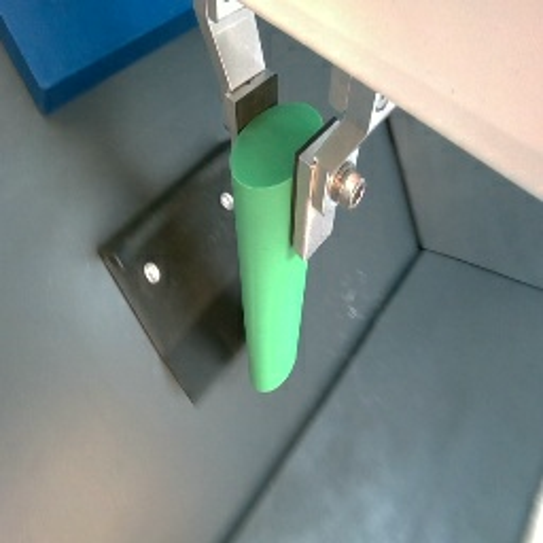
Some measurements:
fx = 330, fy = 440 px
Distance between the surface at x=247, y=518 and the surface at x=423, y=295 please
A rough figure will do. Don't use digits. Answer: twenty-nine centimetres
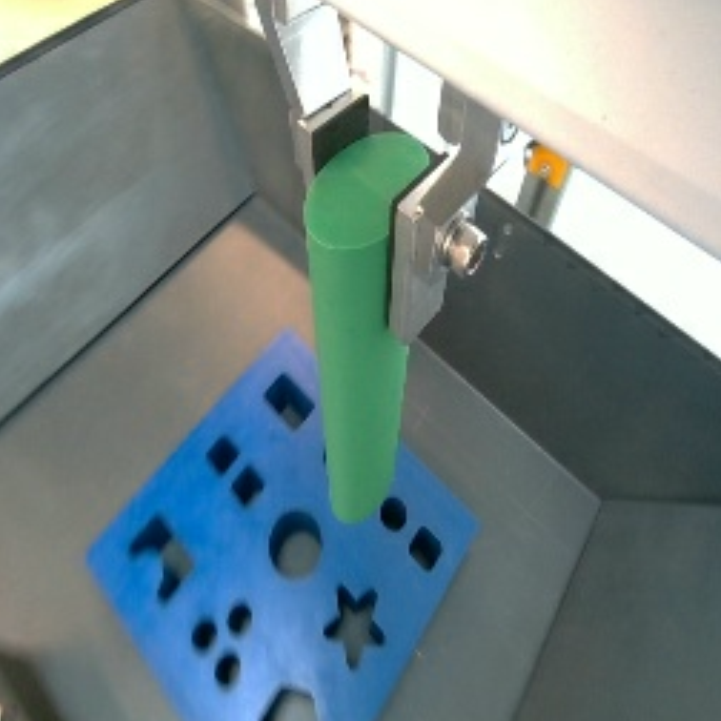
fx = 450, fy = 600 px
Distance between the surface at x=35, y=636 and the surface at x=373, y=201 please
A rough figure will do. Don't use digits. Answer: forty-two centimetres
